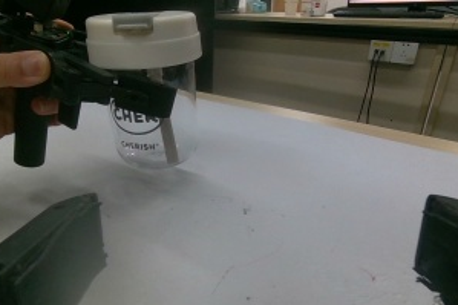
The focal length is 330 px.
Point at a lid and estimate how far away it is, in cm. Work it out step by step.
Location: (134, 40)
Edges: (88, 43), (199, 37)
Size in pixels = sqrt((199 - 88)^2 + (43 - 37)^2) = 111 px
True size: about 7.7 cm
Depth = focal length * true size / size in pixels = 330 * 7.7 / 111 = 22.9 cm
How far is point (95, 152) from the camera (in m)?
0.365
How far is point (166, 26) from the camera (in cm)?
22.1
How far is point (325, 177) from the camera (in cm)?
31.0
